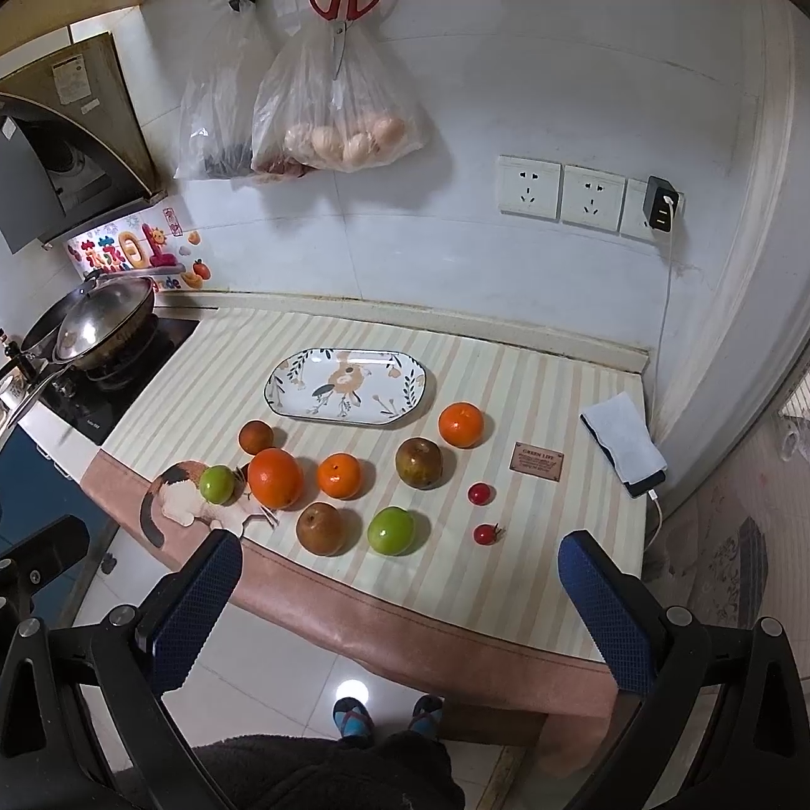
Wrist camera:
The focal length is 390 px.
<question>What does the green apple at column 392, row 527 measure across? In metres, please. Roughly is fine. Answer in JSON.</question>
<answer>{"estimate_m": 0.06}</answer>
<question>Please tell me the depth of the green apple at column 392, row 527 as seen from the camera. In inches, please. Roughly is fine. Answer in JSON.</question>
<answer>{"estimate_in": 18}</answer>
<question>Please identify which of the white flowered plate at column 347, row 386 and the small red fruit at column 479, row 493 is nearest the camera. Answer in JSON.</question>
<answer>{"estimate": "small red fruit"}</answer>
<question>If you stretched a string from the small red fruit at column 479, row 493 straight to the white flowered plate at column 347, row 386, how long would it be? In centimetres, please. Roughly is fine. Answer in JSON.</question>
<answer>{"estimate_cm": 30}</answer>
